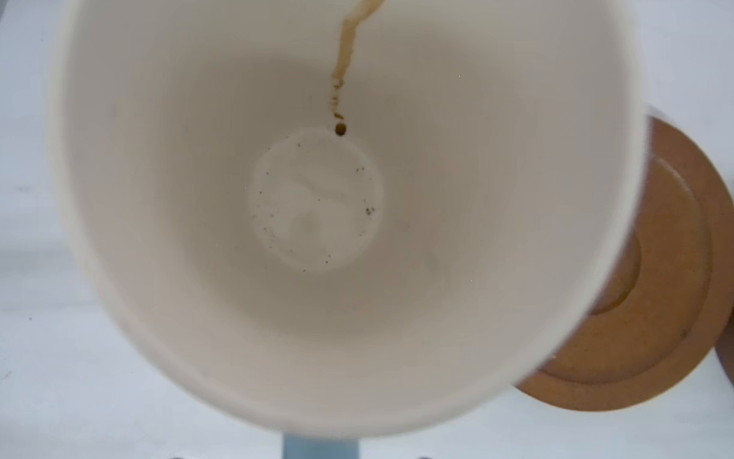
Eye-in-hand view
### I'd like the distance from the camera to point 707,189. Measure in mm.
178mm

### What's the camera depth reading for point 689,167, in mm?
177mm

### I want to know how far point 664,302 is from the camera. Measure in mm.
176mm

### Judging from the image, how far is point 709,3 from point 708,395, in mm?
149mm

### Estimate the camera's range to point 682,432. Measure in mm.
186mm

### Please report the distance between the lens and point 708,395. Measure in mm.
188mm

